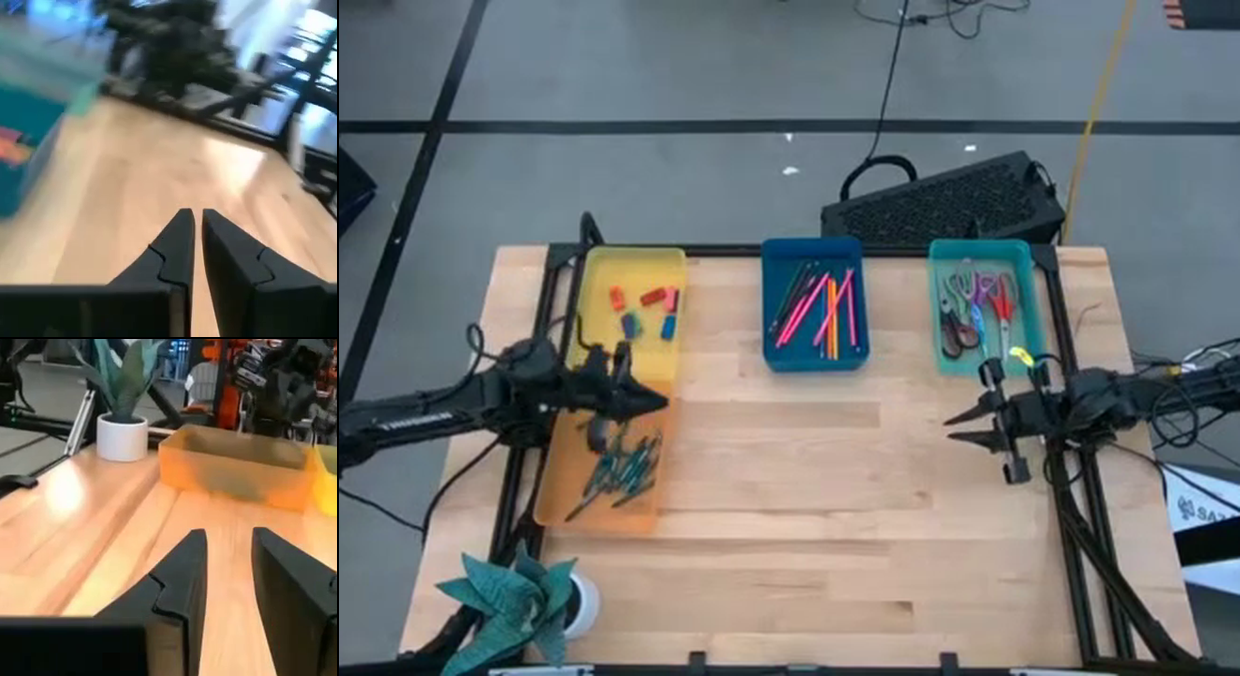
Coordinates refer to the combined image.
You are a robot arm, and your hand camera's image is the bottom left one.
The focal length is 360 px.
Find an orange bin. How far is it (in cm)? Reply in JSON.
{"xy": [236, 468], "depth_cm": 55.5}
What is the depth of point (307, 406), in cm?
54.5
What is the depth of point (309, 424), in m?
0.574
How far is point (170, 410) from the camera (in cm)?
73.3
